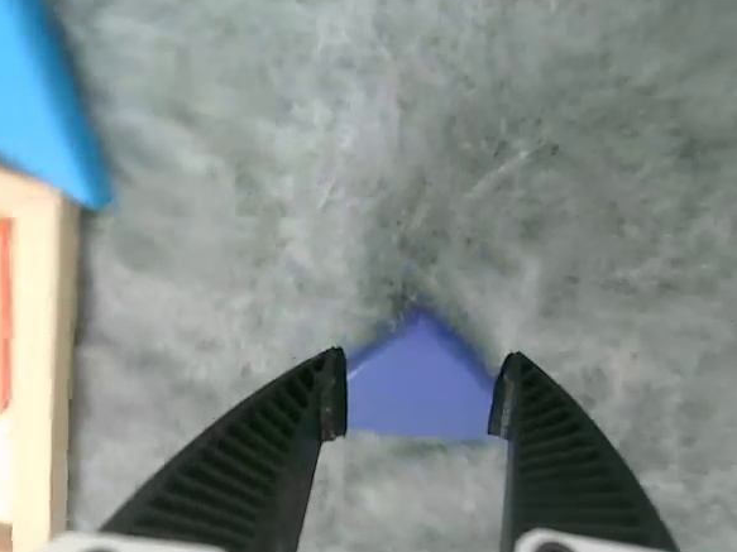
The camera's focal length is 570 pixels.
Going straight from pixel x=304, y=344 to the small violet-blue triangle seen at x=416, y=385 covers 30 millimetres.
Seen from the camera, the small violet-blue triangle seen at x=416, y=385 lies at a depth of 136 millimetres.
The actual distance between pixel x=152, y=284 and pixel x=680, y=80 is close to 126 millimetres.
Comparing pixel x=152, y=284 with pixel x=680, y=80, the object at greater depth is pixel x=152, y=284.
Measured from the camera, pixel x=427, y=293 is 136 millimetres away.
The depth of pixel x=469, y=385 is 135 millimetres.
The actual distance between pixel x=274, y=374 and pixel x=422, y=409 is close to 39 millimetres.
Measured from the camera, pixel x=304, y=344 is 143 millimetres away.
